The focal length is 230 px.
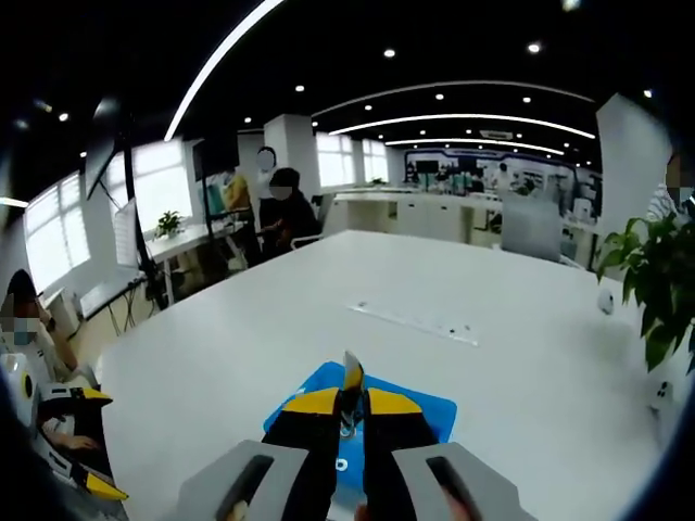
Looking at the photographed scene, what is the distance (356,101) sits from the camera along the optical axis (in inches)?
123.19

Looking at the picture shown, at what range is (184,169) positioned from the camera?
2.923 m

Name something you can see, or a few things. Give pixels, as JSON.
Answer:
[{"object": "container", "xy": [428, 409]}, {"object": "tweezers", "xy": [352, 373]}]

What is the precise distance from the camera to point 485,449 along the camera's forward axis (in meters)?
0.170

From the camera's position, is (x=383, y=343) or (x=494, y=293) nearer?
(x=383, y=343)

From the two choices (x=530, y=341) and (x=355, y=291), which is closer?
(x=530, y=341)

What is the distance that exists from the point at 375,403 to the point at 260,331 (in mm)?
388

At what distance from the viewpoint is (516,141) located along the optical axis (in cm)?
333.6

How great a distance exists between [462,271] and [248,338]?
56.3cm

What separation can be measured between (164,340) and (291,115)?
13.264 ft

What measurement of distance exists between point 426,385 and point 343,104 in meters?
4.380

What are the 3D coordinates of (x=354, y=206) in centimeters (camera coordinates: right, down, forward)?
(5.7, -99.7, 315.8)

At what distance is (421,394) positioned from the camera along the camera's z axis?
0.212 meters

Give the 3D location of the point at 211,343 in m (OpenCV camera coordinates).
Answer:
(-0.277, 0.133, 0.384)

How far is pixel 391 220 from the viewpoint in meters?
3.835

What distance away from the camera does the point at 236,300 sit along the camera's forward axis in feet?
1.790

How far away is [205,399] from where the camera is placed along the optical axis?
0.848 ft

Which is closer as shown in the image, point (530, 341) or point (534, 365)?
point (534, 365)
